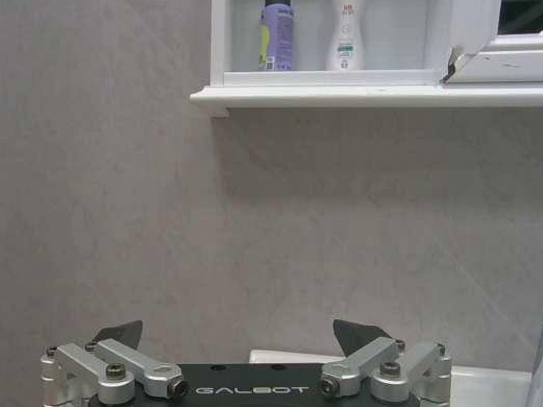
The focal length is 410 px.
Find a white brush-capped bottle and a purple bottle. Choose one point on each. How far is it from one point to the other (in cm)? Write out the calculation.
White brush-capped bottle: pixel (346, 46), depth ≈ 53.6 cm
Purple bottle: pixel (276, 14), depth ≈ 53.2 cm
Gap in the image plane ≈ 10.1 cm
Depth gap = 53.6 − 53.2 = 0.4 cm
Straight-line distance = √(gap in the image plane² + depth gap²) = √(10.1² + 0.4²) = 10.1 cm
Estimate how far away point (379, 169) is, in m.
0.598
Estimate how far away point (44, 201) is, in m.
0.702
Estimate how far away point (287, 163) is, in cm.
62.1
